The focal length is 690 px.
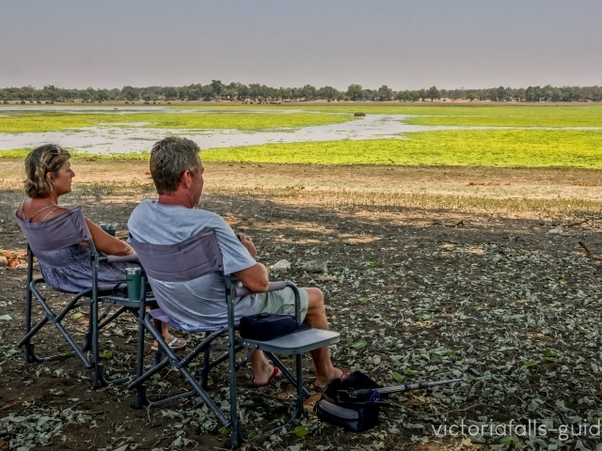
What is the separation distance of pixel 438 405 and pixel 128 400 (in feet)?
7.52

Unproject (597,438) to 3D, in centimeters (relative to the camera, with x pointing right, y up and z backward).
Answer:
(198, -142, -456)

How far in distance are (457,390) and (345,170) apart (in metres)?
21.2

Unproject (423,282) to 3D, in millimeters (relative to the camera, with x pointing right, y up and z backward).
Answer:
(1591, -737, -8911)

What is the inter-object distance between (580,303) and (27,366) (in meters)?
5.93

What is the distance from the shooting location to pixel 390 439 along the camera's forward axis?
14.8 feet

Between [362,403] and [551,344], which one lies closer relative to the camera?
[362,403]

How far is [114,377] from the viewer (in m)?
5.62

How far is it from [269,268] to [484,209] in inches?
294

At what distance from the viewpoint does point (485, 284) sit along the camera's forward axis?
28.8ft

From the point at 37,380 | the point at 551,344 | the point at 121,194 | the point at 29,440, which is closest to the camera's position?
the point at 29,440

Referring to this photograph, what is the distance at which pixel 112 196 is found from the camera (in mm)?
17560

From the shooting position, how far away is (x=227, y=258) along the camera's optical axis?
431 centimetres

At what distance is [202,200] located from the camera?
17.0 metres

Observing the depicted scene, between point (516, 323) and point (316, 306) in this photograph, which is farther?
point (516, 323)

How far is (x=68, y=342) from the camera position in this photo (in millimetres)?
6053

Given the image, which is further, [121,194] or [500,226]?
[121,194]

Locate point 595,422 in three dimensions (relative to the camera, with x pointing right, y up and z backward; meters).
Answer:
(2.06, -1.37, -4.78)

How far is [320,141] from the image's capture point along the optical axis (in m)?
45.3

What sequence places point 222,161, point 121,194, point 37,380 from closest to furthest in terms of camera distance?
point 37,380 → point 121,194 → point 222,161

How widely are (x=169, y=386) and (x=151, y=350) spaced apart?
3.20 feet

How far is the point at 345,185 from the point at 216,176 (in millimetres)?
5046

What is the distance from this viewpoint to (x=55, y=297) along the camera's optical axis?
8193 millimetres
